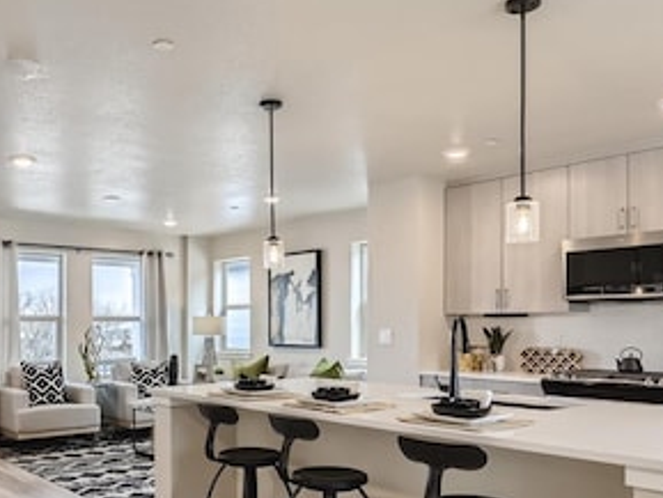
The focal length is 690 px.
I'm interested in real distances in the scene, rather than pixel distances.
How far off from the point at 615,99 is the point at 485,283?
2.09 metres

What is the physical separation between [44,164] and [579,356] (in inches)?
170

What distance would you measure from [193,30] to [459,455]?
6.41ft

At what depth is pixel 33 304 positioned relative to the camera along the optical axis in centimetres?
786

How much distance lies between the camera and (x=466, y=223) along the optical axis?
6081 mm

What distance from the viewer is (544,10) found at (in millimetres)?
2942

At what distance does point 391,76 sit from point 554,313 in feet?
9.45

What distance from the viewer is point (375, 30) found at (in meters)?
3.03

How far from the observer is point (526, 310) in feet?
18.6

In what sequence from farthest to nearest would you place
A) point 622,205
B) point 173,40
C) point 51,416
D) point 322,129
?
1. point 51,416
2. point 622,205
3. point 322,129
4. point 173,40

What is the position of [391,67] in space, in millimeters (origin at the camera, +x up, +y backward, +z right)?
(837, -3464, 251)

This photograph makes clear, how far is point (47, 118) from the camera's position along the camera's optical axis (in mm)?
3914

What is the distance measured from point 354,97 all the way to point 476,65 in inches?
26.0

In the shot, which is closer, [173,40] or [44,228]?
[173,40]

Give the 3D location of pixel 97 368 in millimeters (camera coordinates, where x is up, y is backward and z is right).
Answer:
(-1475, -8159, -2918)

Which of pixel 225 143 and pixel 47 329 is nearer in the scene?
pixel 225 143

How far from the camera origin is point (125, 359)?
28.1 ft

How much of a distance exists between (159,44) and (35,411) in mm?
5089

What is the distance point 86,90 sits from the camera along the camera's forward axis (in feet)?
11.5

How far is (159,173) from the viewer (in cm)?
542

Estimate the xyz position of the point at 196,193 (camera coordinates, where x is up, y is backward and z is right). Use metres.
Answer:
(0.50, -6.29, -1.26)

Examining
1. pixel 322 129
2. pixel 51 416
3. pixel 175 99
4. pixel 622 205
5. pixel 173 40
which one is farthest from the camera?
pixel 51 416
